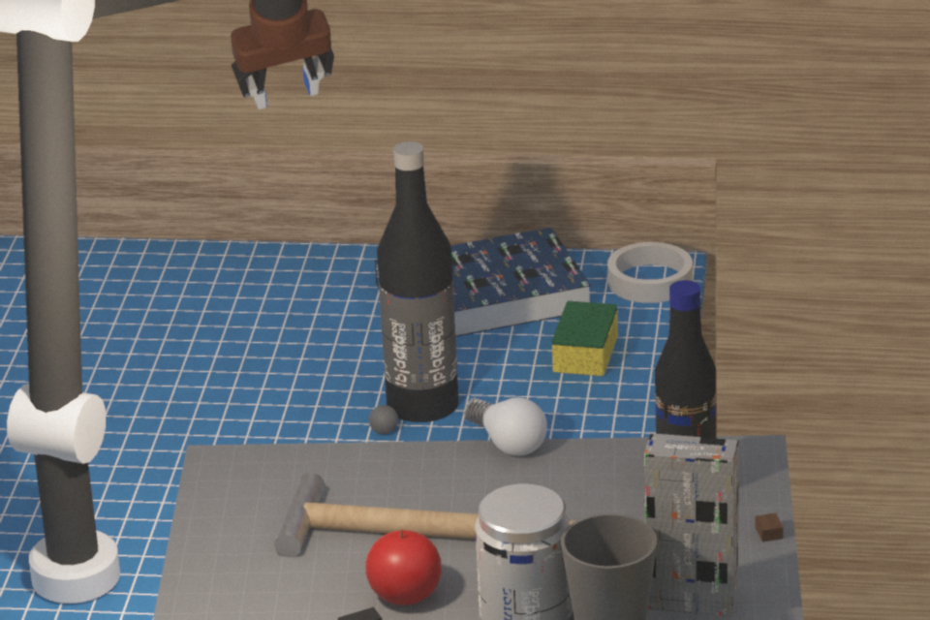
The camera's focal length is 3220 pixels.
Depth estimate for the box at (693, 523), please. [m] 2.98
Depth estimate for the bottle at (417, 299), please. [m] 3.27
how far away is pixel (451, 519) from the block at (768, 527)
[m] 0.31
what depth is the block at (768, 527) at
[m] 3.13
